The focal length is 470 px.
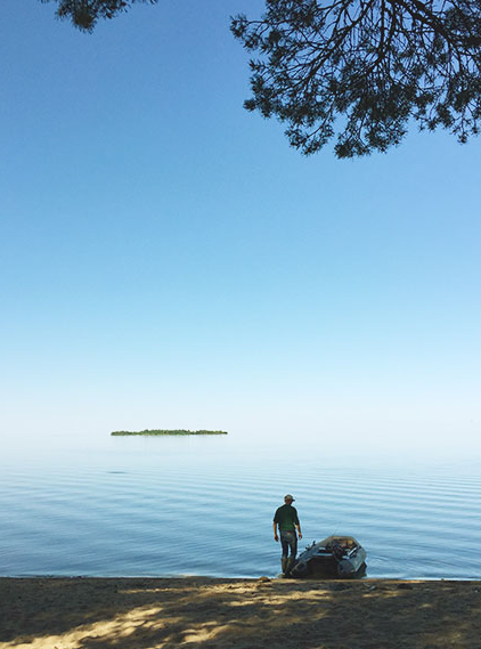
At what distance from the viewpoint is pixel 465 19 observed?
8428mm

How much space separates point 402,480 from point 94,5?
47788 millimetres

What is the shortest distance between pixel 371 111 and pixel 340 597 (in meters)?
9.82

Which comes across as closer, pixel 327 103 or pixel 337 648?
pixel 337 648

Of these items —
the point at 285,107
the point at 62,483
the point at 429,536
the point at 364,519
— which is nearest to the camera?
the point at 285,107

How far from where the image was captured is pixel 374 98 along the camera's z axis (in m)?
9.91

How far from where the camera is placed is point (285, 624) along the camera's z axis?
715cm

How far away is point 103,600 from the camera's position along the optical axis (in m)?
9.41

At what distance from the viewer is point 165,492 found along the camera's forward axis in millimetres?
40677

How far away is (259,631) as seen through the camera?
6.85 m

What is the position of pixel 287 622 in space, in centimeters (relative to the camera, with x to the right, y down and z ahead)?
(74, 464, 727)

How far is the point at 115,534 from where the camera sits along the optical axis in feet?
79.6

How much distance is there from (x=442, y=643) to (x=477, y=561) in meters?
16.1

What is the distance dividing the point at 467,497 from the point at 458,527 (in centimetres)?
1216

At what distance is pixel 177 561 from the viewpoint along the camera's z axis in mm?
19094

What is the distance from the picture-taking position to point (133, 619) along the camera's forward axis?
7700 millimetres

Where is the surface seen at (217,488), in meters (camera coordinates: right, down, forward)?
(-2.10, 14.79, 42.28)

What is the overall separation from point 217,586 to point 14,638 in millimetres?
5435

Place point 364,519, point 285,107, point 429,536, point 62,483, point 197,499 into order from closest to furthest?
point 285,107, point 429,536, point 364,519, point 197,499, point 62,483

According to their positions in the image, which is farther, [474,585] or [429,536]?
[429,536]

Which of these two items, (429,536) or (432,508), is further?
(432,508)

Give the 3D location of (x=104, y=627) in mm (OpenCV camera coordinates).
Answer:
(-2169, 4831, 7440)

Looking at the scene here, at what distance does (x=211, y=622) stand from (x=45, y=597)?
4868 millimetres
